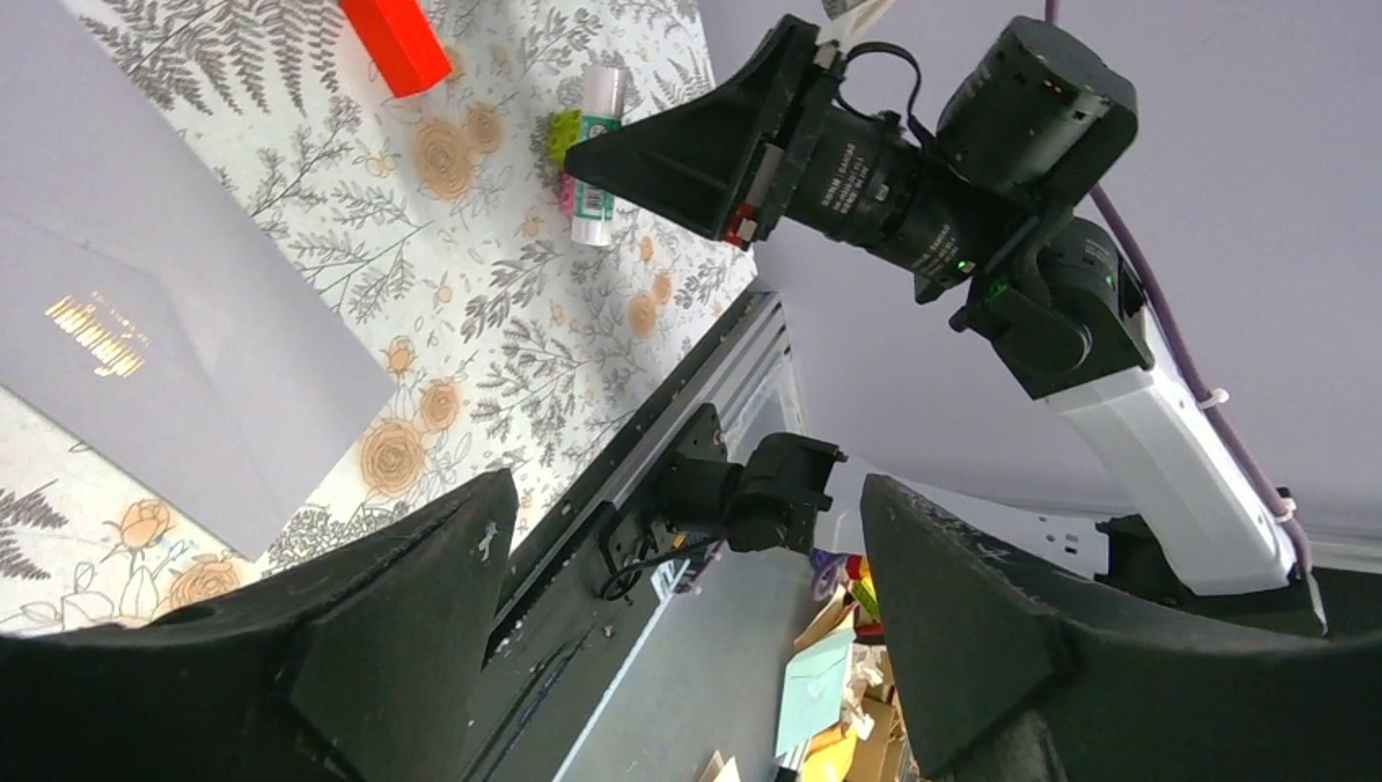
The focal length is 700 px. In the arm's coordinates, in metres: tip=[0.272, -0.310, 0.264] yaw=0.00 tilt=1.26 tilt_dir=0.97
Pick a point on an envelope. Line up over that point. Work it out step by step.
Envelope: pixel (180, 351)
Where the gripper would land: (130, 453)
Gap right in the image ~ 0.016 m
Gap up in the image ~ 0.041 m
Image right, in the arm's axes = (cos(yaw), sin(yaw)) = (cos(0.00), sin(0.00)) = (1.000, 0.000)
Image up, in the arm's axes = (-sin(yaw), cos(yaw)) = (0.000, 1.000)
Move = gap right * image right + gap up * image up = 0.016 * (1.000, 0.000) + 0.041 * (0.000, 1.000) = (0.016, 0.041) m
New position = tip + move = (0.272, -0.310) + (0.016, 0.041) = (0.288, -0.269) m
Length of the move = sqrt(0.016**2 + 0.041**2) = 0.044 m
Already lined up (within 0.02 m)? 0.044 >= 0.02, so no
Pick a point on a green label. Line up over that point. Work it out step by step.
Green label: pixel (587, 212)
Where the gripper would land: (130, 453)
Gap right in the image ~ 0.218 m
Gap up in the image ~ 0.143 m
Image right, in the arm's axes = (cos(yaw), sin(yaw)) = (cos(0.00), sin(0.00)) = (1.000, 0.000)
Image up, in the arm's axes = (-sin(yaw), cos(yaw)) = (0.000, 1.000)
Move = gap right * image right + gap up * image up = 0.218 * (1.000, 0.000) + 0.143 * (0.000, 1.000) = (0.218, 0.143) m
New position = tip + move = (0.272, -0.310) + (0.218, 0.143) = (0.490, -0.167) m
Length of the move = sqrt(0.218**2 + 0.143**2) = 0.261 m
Already lined up (within 0.02 m)? 0.261 >= 0.02, so no
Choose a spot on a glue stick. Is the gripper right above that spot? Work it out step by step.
Glue stick: pixel (602, 96)
Where the gripper would land: (130, 453)
Gap right in the image ~ 0.221 m
Gap up in the image ~ 0.216 m
Image right, in the arm's axes = (cos(yaw), sin(yaw)) = (cos(0.00), sin(0.00)) = (1.000, 0.000)
Image up, in the arm's axes = (-sin(yaw), cos(yaw)) = (0.000, 1.000)
Move = gap right * image right + gap up * image up = 0.221 * (1.000, 0.000) + 0.216 * (0.000, 1.000) = (0.221, 0.216) m
New position = tip + move = (0.272, -0.310) + (0.221, 0.216) = (0.493, -0.094) m
Length of the move = sqrt(0.221**2 + 0.216**2) = 0.309 m
Lined up (within 0.02 m)? 0.309 >= 0.02, so no
